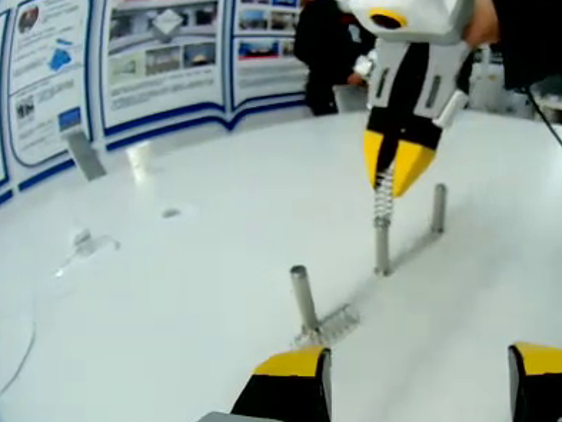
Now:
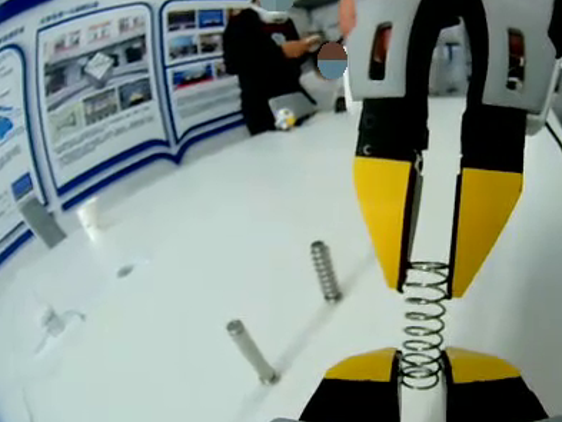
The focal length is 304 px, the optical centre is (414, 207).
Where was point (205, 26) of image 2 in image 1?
[277, 4]
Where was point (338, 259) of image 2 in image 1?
[390, 239]
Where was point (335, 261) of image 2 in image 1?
[389, 238]
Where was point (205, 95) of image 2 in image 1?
[268, 70]
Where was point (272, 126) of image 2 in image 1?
[335, 111]
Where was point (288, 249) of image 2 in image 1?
[343, 221]
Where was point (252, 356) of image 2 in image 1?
[303, 304]
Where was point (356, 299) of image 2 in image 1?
[404, 276]
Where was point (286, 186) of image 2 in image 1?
[344, 168]
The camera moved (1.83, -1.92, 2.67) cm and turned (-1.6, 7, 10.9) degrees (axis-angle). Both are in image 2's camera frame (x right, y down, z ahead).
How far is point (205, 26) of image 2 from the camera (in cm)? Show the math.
Match in image 1: (277, 4)
Lens distortion: too large to triangulate
Depth by eye: about 158.6 cm
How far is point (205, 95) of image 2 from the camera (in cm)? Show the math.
Match in image 1: (268, 70)
Lens distortion: too large to triangulate
Depth by eye: about 178.2 cm
